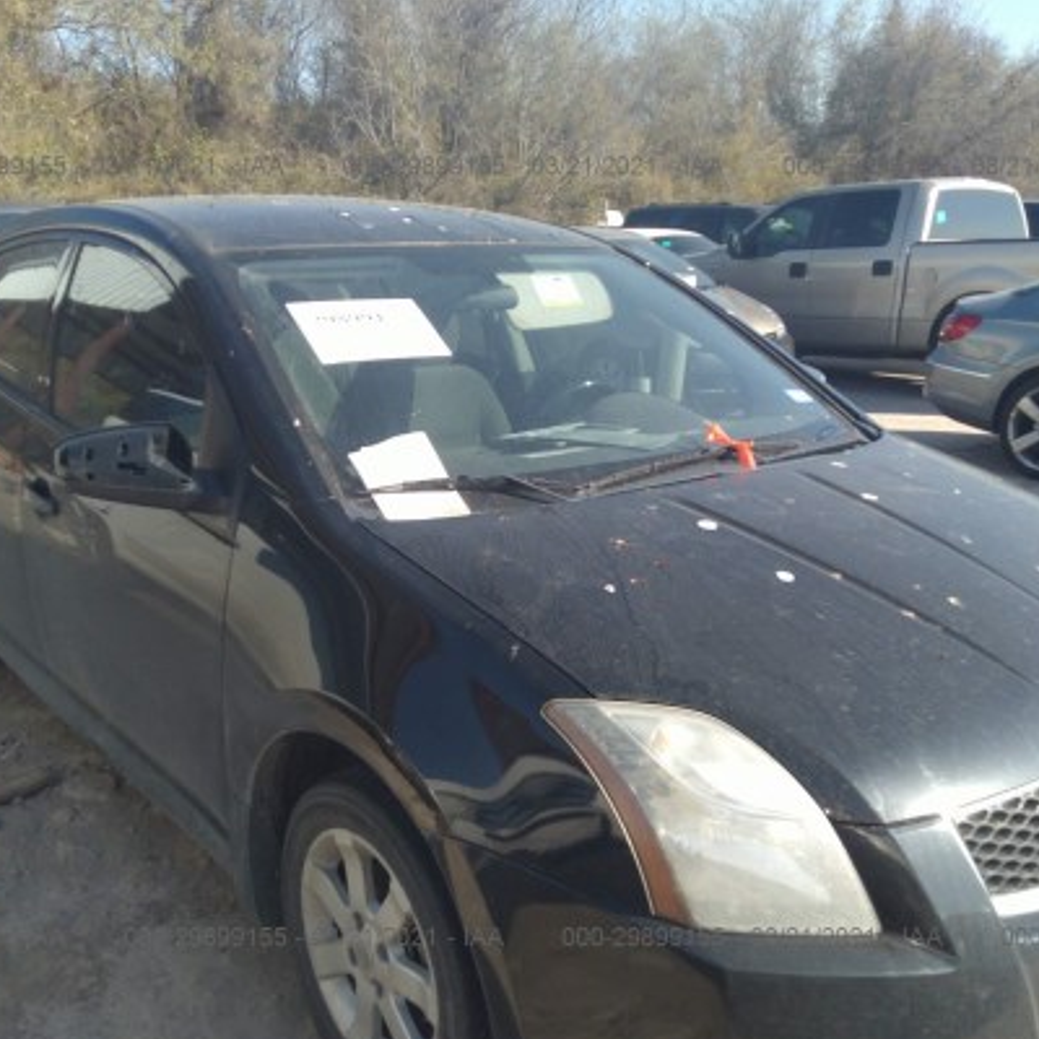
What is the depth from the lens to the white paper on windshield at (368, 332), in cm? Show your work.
Edge pixels: (284, 306), (452, 356)
True size across the line of sight ≈ 39.8 cm
Size in pixels = sqrt((452 - 284)^2 + (356 - 306)^2) = 175 px
Focal length ≈ 1250 px
Depth = focal length * true size / size in pixels = 1250 * 39.8 / 175 = 284.3 cm
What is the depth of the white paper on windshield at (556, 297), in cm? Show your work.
Edge pixels: (507, 311), (610, 301)
True size across the line of sight ≈ 27.6 cm
Size in pixels = sqrt((610 - 507)^2 + (311 - 301)^2) = 103 px
Depth = focal length * true size / size in pixels = 1250 * 27.6 / 103 = 335.0 cm
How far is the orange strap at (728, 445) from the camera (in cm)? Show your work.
Edge pixels: (705, 428), (758, 462)
True size across the line of sight ≈ 15.2 cm
Size in pixels = sqrt((758 - 705)^2 + (462 - 428)^2) = 63 px
Depth = focal length * true size / size in pixels = 1250 * 15.2 / 63 = 301.6 cm
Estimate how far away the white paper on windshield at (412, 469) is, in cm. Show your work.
Edge pixels: (347, 457), (470, 511)
True size across the line of sight ≈ 27.6 cm
Size in pixels = sqrt((470 - 347)^2 + (511 - 457)^2) = 134 px
Depth = focal length * true size / size in pixels = 1250 * 27.6 / 134 = 257.5 cm
